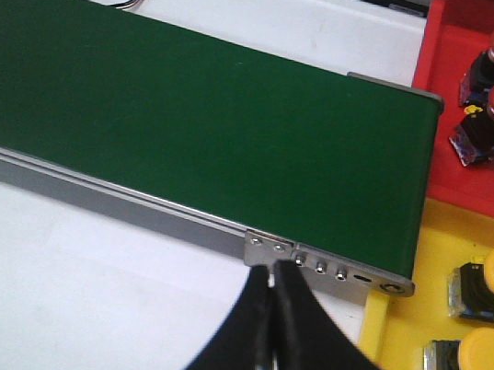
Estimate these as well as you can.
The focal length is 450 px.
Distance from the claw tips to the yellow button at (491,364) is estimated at 20 cm.
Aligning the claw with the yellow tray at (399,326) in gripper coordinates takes 9 cm to the right and 15 cm down.
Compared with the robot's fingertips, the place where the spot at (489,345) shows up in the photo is lower.
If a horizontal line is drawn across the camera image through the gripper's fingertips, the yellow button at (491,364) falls below it.
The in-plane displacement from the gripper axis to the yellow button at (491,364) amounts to 12 cm to the right and 12 cm down.
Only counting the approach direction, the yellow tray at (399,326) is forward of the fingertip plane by 18 cm.
